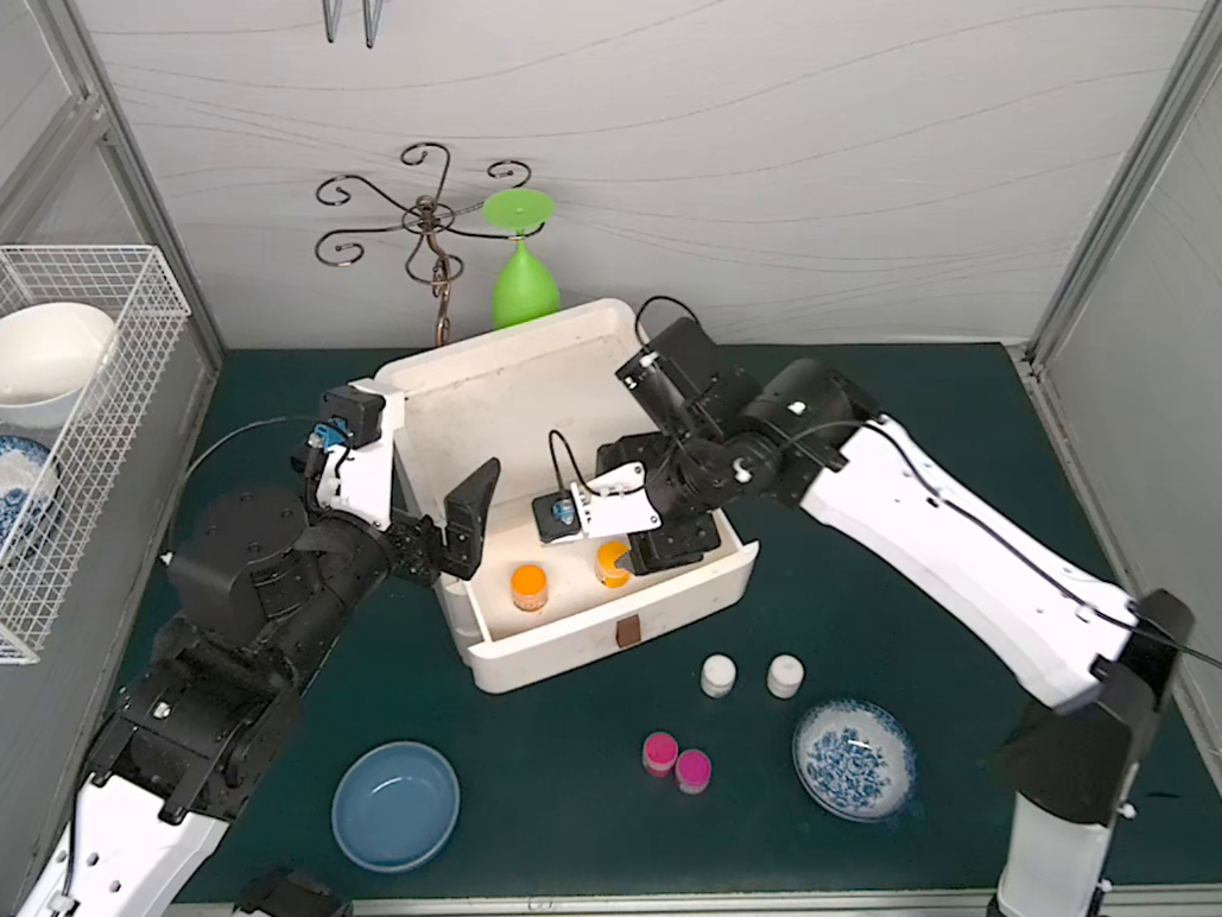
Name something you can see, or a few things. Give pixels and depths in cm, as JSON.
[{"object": "blue white patterned bowl", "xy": [856, 764], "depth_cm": 86.0}, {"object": "plain blue bowl", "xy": [400, 801], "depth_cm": 80.6}, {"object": "white bowl in basket", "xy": [25, 364], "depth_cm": 73.4}]
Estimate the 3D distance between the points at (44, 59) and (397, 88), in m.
0.361
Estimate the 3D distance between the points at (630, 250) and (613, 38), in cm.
27.8
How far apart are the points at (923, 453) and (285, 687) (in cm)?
39.4
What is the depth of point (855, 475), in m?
0.505
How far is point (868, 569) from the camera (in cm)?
52.8
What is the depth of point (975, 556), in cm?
48.3
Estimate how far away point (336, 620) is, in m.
0.532
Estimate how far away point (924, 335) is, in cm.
123.7
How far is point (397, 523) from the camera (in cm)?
55.8
